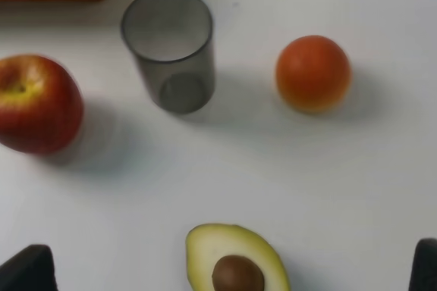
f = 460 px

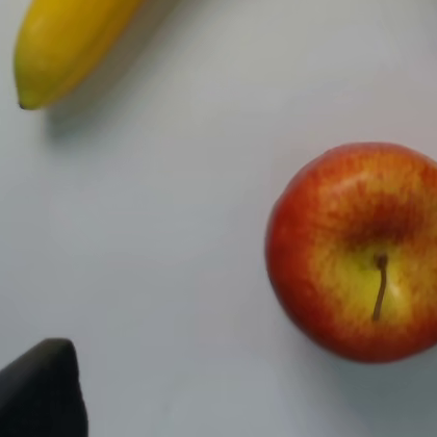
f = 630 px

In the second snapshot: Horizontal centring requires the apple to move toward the left.
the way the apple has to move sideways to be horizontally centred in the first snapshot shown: right.
